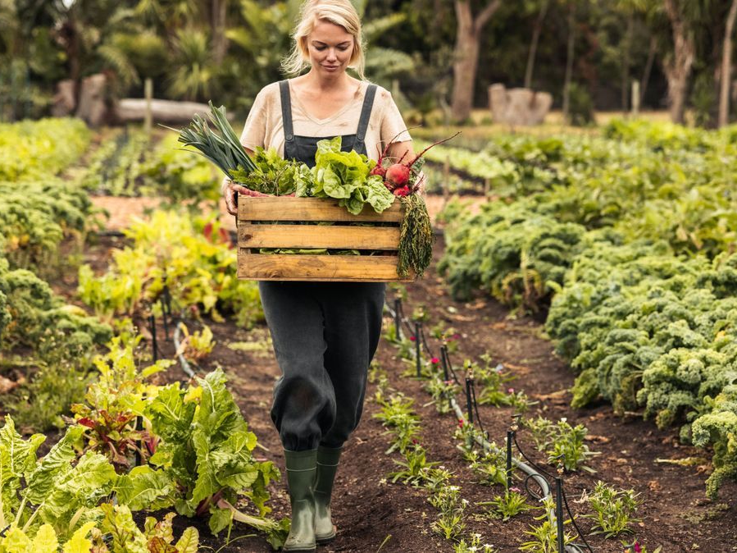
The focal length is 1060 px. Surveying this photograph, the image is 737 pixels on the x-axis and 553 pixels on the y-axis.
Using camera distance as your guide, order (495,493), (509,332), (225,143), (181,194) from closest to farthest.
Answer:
(225,143) < (495,493) < (509,332) < (181,194)

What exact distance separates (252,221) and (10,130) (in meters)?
14.3

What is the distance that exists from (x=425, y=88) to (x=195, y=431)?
36.3m

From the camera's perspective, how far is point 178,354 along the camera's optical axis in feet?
20.1

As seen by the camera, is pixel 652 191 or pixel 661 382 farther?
pixel 652 191

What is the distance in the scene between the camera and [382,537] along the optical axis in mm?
4097

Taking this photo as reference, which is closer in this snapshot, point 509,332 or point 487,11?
point 509,332

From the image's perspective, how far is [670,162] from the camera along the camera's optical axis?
1033 cm

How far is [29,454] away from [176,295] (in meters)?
4.09

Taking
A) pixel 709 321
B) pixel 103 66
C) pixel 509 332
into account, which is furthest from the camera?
pixel 103 66

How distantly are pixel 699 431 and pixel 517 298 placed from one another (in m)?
3.88

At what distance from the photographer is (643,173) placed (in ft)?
30.1

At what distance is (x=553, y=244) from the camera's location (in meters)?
7.74

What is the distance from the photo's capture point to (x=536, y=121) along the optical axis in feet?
107

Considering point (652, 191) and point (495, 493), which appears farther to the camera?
point (652, 191)

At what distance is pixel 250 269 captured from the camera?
362 centimetres

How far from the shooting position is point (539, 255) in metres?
7.59

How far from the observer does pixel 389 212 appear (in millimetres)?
3603

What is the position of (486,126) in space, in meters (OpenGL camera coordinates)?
(3.68, 4.67, -33.15)

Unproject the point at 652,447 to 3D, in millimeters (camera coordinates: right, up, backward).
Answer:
(1341, -806, -4993)

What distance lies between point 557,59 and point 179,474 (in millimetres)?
37974

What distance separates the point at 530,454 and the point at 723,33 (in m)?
25.3

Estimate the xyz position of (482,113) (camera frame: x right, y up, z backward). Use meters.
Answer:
(4.17, 5.96, -38.92)
